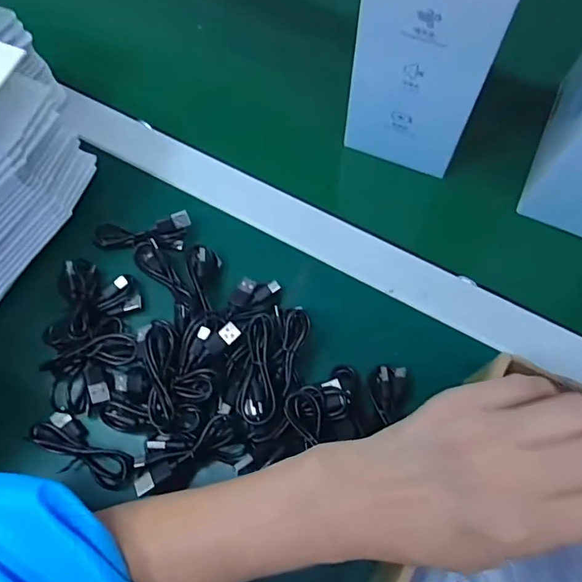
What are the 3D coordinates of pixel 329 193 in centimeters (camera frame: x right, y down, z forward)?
(3.9, -10.0, 49.3)

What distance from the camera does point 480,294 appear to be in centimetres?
37.6

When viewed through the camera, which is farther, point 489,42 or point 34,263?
point 34,263

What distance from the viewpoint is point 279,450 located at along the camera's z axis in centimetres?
32.0

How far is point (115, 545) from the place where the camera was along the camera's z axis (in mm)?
233

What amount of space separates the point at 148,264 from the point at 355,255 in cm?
16.6

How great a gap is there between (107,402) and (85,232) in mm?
144

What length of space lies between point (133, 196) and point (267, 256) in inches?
5.01

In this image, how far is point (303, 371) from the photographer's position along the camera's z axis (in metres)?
0.35

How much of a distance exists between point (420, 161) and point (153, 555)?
1.144 feet

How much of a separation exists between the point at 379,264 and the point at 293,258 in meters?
0.07

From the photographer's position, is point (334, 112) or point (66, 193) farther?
point (334, 112)

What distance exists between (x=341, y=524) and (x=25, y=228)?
0.31 metres

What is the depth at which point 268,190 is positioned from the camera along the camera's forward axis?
16.54 inches

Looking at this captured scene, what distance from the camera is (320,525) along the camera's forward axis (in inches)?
9.07

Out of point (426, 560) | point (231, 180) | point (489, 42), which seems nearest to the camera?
point (426, 560)

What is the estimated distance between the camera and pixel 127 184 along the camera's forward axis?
415 millimetres

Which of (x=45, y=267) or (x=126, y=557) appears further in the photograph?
(x=45, y=267)

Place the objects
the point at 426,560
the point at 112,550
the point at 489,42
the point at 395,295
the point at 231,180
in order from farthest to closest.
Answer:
the point at 231,180 → the point at 395,295 → the point at 489,42 → the point at 112,550 → the point at 426,560

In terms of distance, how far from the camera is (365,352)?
36.1cm

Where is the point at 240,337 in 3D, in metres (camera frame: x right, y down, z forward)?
(-0.036, 0.034, 0.346)

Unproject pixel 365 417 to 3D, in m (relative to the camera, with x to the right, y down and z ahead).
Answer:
(0.051, 0.087, 0.329)

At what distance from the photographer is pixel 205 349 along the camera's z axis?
0.34 metres
